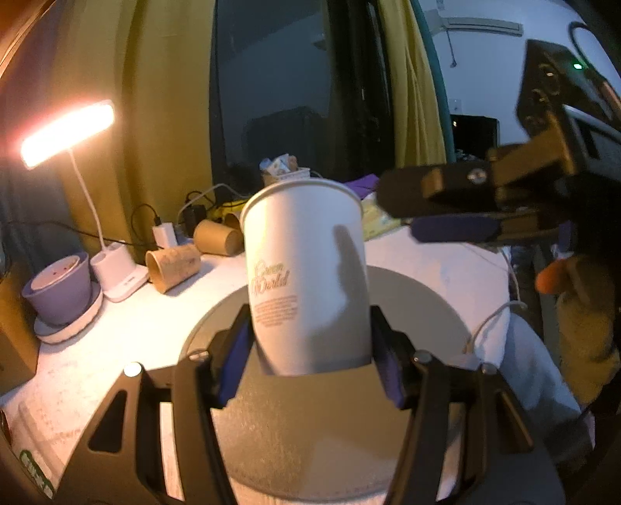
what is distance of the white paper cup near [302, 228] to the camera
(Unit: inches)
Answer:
4 in.
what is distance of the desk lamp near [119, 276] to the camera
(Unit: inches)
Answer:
14 in.
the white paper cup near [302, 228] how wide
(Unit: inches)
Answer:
Approximately 2 in.
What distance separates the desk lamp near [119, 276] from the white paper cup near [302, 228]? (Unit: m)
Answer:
Close to 0.44 m.
